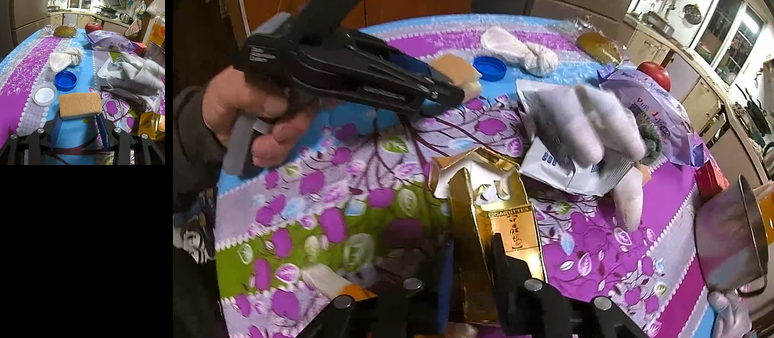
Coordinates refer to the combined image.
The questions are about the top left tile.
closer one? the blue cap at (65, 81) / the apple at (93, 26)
The blue cap.

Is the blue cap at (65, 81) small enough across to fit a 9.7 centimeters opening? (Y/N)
Y.

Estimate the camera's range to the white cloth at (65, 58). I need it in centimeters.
About 17.2 centimeters.

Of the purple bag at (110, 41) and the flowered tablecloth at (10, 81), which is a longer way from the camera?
The purple bag.

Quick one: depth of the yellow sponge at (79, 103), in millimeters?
About 110 millimeters.

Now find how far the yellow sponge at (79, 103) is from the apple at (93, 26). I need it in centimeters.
About 37.4 centimeters.

